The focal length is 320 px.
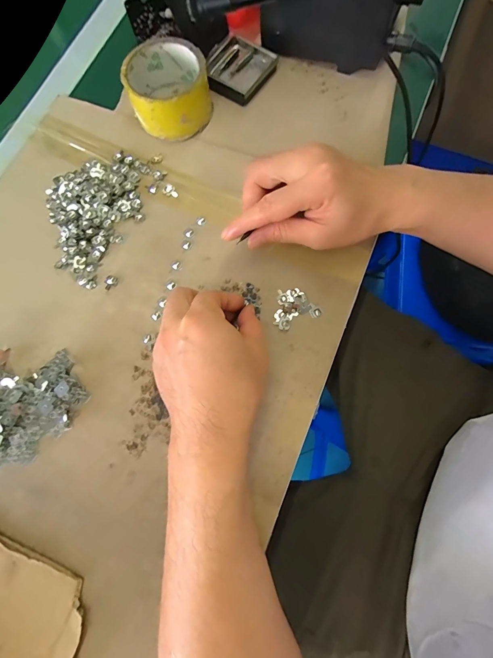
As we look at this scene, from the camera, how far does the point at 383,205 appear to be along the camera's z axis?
25.7 cm

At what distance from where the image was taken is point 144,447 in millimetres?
281

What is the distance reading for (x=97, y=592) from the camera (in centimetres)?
25.6

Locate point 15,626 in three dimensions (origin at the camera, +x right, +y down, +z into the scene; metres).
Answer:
(-0.177, 0.227, 0.243)

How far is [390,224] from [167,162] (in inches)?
9.63

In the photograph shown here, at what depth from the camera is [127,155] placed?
1.151ft

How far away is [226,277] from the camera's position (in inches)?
12.44

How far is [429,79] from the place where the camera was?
1.230ft

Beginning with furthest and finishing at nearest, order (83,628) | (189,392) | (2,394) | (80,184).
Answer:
1. (80,184)
2. (2,394)
3. (83,628)
4. (189,392)

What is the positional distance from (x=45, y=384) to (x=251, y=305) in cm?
20.2

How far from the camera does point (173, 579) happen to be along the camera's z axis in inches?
7.77

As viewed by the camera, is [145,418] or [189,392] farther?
[145,418]

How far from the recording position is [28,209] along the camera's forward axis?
342mm

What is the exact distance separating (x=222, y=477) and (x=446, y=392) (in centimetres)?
33.1

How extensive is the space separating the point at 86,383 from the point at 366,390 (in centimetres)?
33.7

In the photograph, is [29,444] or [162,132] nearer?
[29,444]

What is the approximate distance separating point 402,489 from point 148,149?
1.656 feet

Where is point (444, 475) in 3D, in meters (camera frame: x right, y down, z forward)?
(0.197, 0.146, 0.316)

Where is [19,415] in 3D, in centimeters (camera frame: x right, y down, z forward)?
(-20.3, 7.7, 28.3)

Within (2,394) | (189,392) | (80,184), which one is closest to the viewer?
(189,392)

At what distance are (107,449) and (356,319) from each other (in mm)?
329

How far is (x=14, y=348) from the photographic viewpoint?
303 millimetres

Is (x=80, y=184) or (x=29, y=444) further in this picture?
(x=80, y=184)
